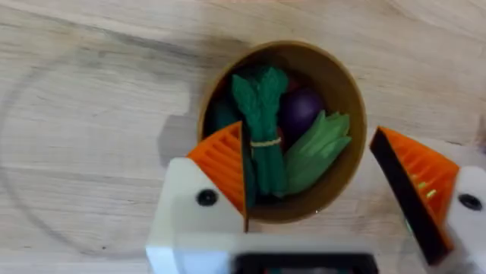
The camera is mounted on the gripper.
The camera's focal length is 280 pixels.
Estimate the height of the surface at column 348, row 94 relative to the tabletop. 3.7in
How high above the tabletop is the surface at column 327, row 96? 3.0in
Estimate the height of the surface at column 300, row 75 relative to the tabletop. 2.6in
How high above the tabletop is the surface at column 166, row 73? 0.0in
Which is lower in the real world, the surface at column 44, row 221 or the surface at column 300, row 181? The surface at column 44, row 221
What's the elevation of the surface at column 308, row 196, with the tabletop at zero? 3.0in
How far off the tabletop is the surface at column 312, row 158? 3.4in
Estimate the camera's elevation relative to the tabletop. 11.7in
